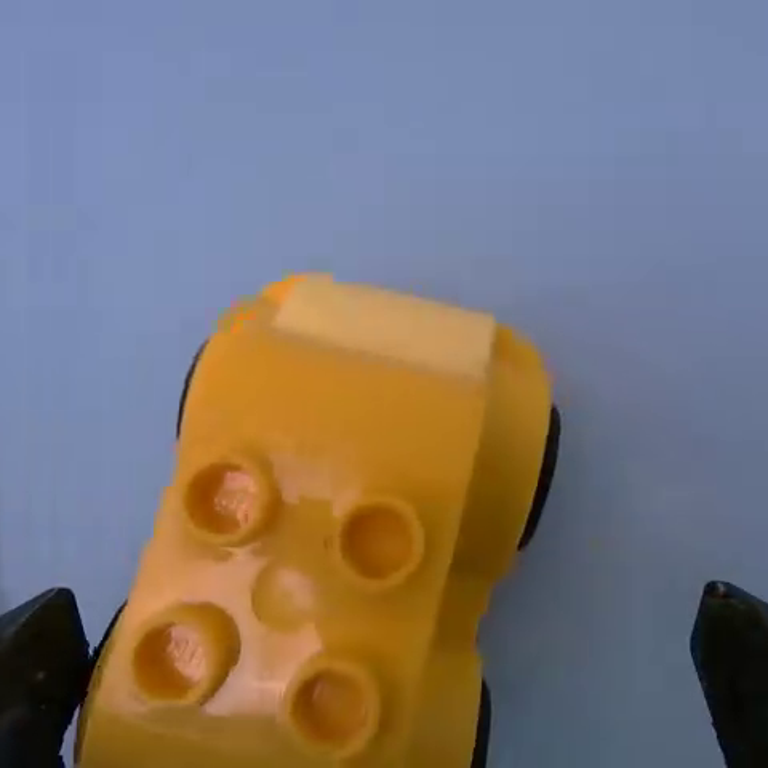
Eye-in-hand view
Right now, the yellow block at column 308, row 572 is 3.0 cm from the gripper tips.
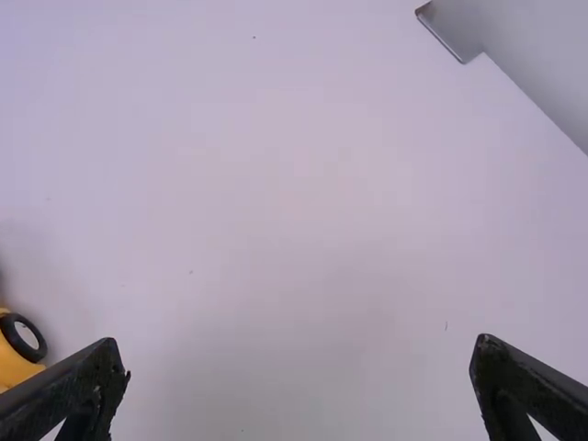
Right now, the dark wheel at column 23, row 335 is 14.8 cm from the gripper tips.
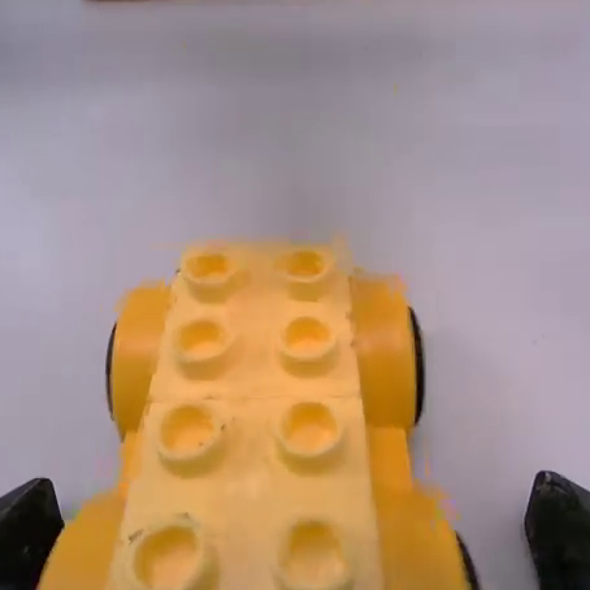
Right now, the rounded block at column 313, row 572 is 3.6 cm from the gripper tips.
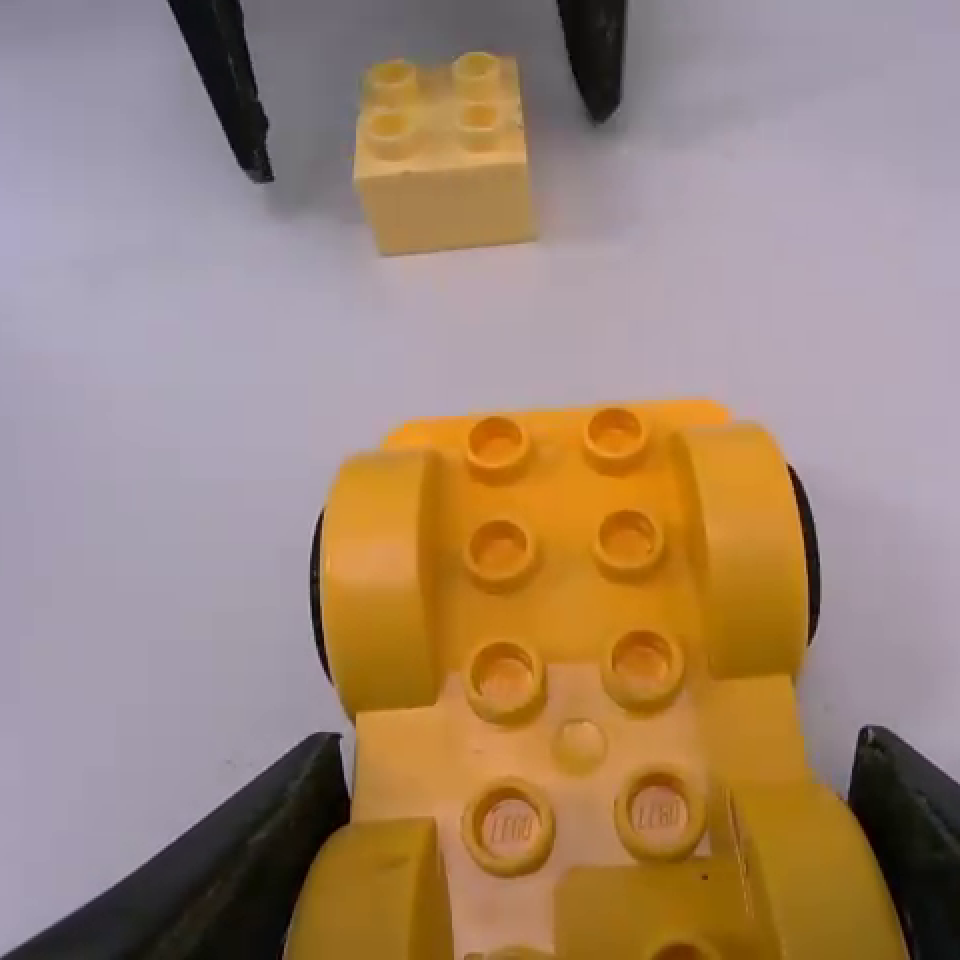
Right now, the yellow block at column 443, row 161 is 11.0 cm from the gripper tips.
